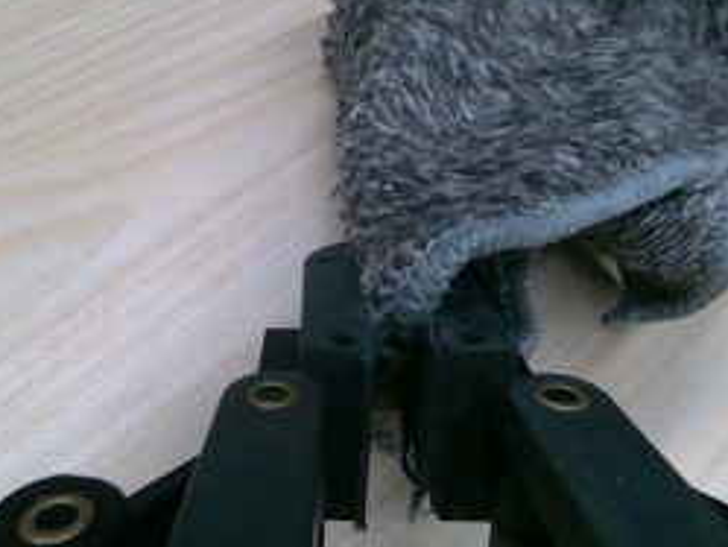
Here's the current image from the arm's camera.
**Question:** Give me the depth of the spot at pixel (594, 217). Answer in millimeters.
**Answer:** approx. 100mm

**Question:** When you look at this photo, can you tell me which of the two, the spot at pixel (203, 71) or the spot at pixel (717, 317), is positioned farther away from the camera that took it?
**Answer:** the spot at pixel (203, 71)

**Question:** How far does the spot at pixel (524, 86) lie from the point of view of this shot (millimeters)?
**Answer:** approx. 132mm

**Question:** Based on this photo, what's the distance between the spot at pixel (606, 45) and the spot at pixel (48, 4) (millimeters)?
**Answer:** approx. 177mm

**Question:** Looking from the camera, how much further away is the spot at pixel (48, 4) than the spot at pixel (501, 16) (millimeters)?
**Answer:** approx. 70mm

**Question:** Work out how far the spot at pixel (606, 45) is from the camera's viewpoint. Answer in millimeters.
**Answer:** approx. 143mm

